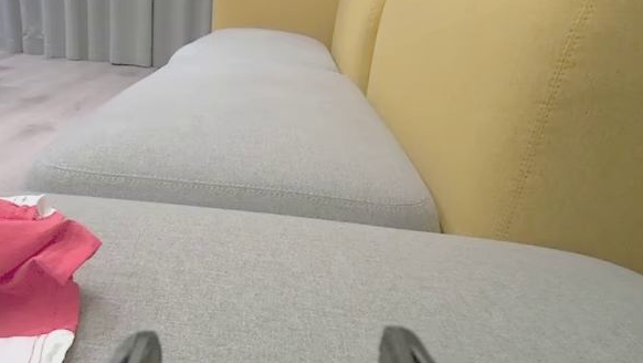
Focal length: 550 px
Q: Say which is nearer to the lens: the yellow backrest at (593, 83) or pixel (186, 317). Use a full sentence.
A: Of the two, the yellow backrest at (593, 83) and pixel (186, 317), the one nearest the camera is pixel (186, 317).
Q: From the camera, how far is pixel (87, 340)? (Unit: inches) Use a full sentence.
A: The range from the camera to pixel (87, 340) is 10.3 inches.
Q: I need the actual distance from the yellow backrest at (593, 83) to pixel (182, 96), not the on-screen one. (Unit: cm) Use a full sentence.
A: A straight line from the yellow backrest at (593, 83) to pixel (182, 96) would be 65.6 centimeters long.
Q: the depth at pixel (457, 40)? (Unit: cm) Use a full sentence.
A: Pixel (457, 40) is at a depth of 91.2 centimeters.
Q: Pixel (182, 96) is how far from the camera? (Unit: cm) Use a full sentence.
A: From where the picture was taken, pixel (182, 96) is about 100.6 centimeters away.
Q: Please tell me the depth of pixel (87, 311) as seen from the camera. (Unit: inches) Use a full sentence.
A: The range from the camera to pixel (87, 311) is 11.3 inches.
